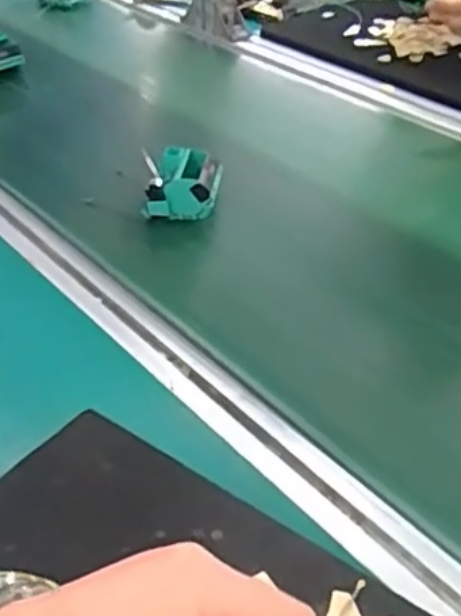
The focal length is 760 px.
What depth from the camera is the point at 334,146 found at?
847 millimetres

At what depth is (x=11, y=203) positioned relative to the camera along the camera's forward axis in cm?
68.2

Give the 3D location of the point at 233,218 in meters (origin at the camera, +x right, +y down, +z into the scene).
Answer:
(0.002, -0.083, 0.713)

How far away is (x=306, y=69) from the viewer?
93.2 cm

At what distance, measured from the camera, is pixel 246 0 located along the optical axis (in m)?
1.079

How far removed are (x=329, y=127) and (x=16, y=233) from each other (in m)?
0.384

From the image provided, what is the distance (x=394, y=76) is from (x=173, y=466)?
2.083 ft

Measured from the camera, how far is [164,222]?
66.7 cm

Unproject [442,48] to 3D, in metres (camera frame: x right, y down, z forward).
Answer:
(0.255, -0.313, 0.936)

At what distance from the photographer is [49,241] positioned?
62.8 centimetres

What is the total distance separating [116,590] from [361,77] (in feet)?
2.563

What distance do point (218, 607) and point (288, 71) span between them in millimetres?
795

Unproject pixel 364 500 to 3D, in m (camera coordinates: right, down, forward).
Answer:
(0.076, 0.109, 0.434)

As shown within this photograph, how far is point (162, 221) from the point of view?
0.666 meters

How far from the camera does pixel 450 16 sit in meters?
0.838

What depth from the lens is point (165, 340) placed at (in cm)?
53.4

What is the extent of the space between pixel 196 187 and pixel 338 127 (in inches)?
10.89
